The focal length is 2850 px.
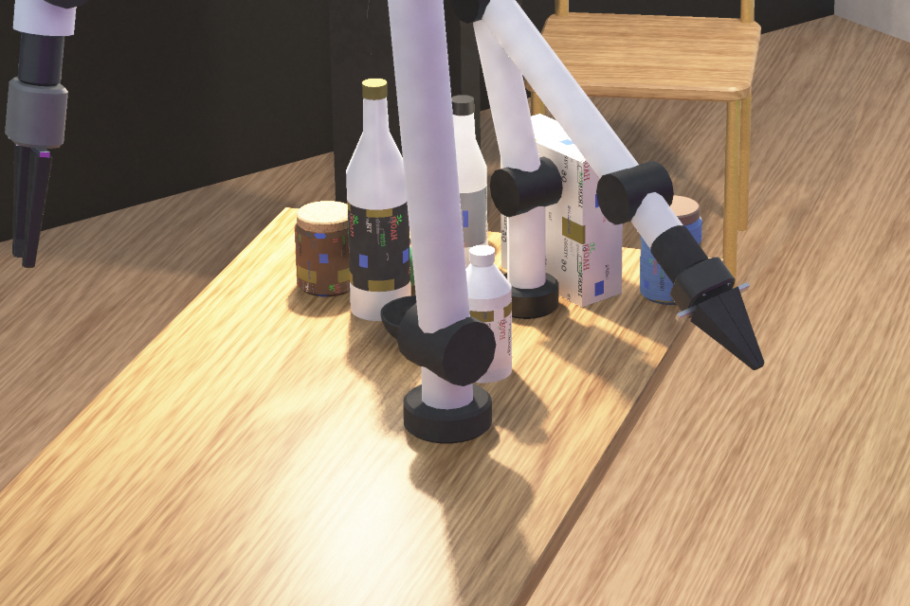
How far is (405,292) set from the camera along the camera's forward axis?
353.6cm

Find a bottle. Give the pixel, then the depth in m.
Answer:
(376,212), 3.473 m

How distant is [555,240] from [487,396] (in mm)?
369

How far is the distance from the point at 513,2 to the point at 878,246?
2.61 meters

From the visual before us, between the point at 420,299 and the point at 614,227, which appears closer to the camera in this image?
the point at 420,299

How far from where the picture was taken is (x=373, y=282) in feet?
11.53

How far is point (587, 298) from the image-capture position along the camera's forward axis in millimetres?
3562

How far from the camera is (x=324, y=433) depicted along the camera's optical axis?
325.9cm

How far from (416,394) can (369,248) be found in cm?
29.1

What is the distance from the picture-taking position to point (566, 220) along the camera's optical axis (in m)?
3.54

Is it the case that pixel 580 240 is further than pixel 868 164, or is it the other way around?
pixel 868 164

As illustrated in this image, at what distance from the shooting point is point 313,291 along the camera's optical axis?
3.60m

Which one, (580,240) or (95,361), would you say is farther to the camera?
(95,361)

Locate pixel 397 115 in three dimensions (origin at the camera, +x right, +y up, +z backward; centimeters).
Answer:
(-11.2, 36.6, -553.6)

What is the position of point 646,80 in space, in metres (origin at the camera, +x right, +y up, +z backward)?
(0.369, 0.429, -5.491)

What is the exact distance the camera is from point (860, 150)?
639.2cm

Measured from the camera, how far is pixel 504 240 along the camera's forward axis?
3.66m

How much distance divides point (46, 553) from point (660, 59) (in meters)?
2.82
